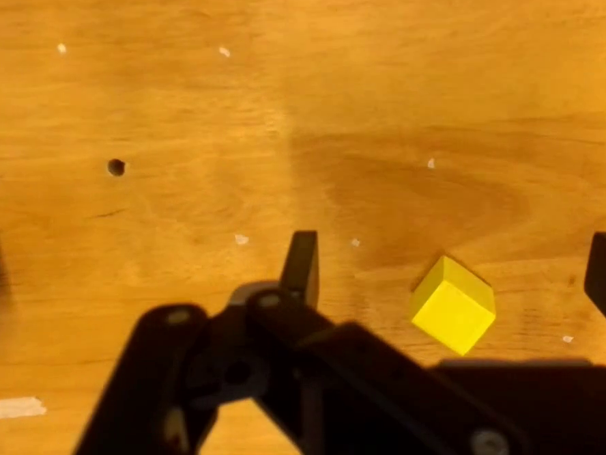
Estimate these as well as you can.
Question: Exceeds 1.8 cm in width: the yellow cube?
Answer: yes

